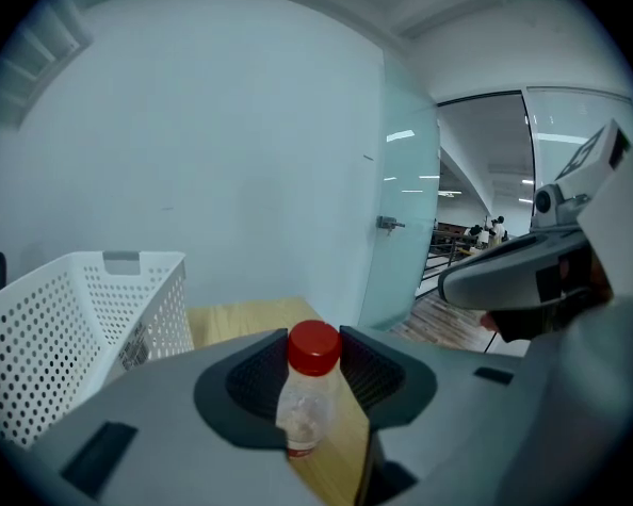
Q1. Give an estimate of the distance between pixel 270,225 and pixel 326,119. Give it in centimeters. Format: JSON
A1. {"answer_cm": 68.3}

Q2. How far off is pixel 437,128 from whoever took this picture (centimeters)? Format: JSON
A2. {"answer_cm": 115.9}

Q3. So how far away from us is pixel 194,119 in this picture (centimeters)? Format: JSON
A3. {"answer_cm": 46.6}

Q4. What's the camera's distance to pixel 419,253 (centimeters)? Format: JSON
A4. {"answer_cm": 139.1}

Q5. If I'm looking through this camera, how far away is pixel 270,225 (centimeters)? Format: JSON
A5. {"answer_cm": 77.0}

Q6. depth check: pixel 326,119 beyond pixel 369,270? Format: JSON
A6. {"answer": false}

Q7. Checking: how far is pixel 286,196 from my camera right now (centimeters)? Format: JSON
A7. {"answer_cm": 77.0}

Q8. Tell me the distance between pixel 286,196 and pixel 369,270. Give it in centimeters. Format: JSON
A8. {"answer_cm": 80.4}

